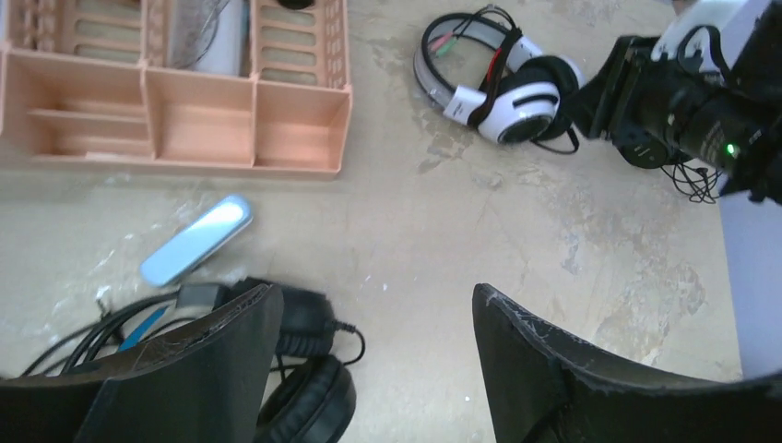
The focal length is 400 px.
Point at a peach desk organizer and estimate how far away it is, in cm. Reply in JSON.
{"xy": [177, 119], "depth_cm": 35.8}
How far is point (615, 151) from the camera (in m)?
0.60
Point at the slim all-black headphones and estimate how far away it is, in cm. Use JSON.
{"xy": [308, 410], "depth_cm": 29.9}
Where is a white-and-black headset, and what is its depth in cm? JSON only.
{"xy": [509, 108], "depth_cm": 43.0}
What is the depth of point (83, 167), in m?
0.34
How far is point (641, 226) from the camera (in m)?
0.60
